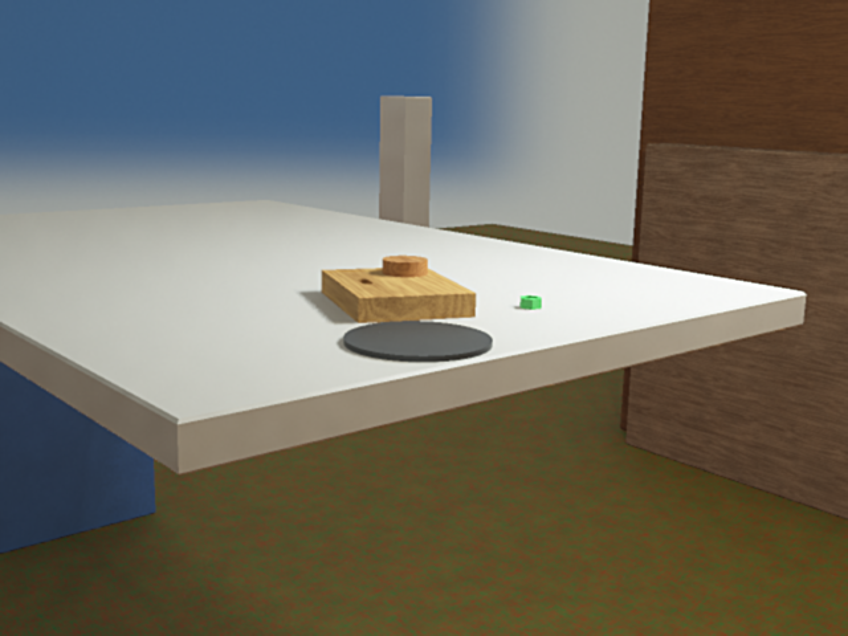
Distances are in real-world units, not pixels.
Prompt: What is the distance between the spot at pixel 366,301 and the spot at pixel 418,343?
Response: 0.085 m

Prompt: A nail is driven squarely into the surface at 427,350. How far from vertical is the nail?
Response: 1°

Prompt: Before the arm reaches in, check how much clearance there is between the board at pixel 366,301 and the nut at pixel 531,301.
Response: 0.046 m

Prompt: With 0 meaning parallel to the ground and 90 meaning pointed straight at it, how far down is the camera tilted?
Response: 12°

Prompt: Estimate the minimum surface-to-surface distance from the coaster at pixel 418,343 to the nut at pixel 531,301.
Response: 0.093 m

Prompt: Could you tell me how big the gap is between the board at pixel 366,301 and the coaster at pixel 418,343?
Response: 0.016 m

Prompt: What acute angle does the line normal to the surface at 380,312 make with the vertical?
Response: 90°

